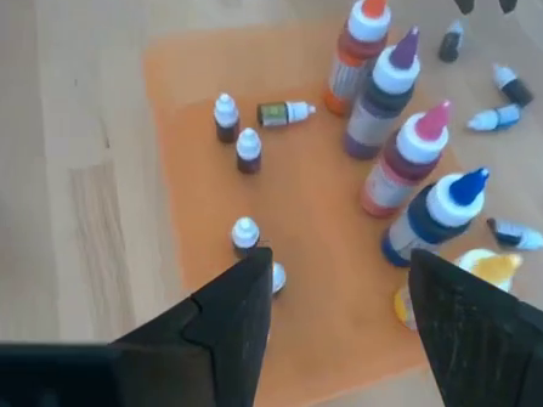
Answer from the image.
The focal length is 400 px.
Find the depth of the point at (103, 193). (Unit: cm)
30.7 cm, roughly.
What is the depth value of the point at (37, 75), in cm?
Approximately 35.0 cm.
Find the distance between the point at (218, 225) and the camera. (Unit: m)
I'd estimate 0.299 m.
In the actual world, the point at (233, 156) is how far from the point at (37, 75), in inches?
About 7.2 in, straight-line.
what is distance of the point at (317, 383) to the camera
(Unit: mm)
I'd estimate 256 mm.
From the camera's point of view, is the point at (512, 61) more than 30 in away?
No.
